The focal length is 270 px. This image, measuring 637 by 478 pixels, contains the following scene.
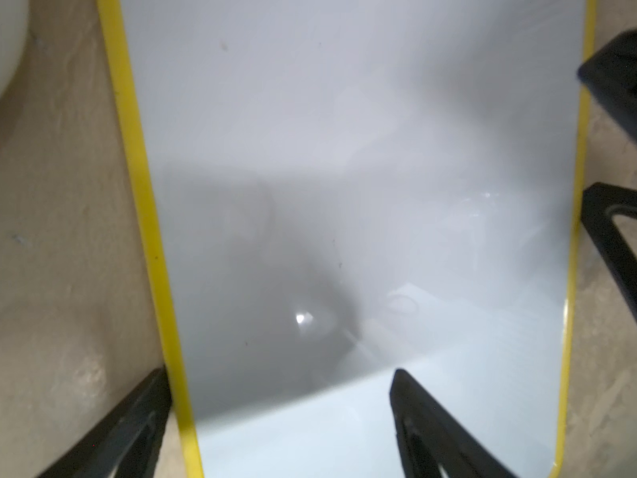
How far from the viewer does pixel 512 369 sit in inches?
6.05

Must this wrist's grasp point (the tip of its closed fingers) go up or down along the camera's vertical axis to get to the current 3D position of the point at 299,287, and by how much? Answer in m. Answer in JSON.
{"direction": "up", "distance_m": 0.031}

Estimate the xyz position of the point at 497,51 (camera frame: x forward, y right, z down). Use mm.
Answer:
(112, 68, -68)

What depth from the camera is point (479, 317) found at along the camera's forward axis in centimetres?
13.6

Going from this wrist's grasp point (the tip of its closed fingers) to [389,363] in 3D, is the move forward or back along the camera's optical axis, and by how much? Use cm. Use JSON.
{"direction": "forward", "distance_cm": 2.6}

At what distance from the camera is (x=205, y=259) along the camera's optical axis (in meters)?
0.083

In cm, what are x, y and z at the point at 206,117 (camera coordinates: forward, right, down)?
(7.5, -3.4, -3.4)

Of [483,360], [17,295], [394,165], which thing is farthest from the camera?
[483,360]

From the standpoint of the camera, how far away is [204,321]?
0.087 m

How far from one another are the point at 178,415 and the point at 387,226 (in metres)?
0.098

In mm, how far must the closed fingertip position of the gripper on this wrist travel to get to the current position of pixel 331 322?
27

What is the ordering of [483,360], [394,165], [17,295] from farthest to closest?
[483,360], [394,165], [17,295]

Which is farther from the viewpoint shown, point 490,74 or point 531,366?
point 531,366

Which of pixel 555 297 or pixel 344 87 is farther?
pixel 555 297

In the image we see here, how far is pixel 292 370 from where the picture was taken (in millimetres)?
104

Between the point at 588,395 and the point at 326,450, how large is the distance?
0.567 ft

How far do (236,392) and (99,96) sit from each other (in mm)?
99

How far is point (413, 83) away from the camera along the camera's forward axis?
0.326 ft

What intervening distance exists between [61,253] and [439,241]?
132 millimetres

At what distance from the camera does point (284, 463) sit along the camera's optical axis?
0.109m

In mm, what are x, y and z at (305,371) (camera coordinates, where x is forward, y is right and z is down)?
(106, -6, 48)

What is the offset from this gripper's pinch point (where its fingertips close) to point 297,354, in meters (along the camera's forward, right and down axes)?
(0.008, 0.005, -0.007)

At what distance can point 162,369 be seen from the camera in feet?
0.280

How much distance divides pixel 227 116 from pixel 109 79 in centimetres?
3.2

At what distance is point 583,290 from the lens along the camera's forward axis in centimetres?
16.7

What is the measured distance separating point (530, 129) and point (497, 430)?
0.142 metres

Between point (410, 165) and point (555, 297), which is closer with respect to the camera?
point (410, 165)
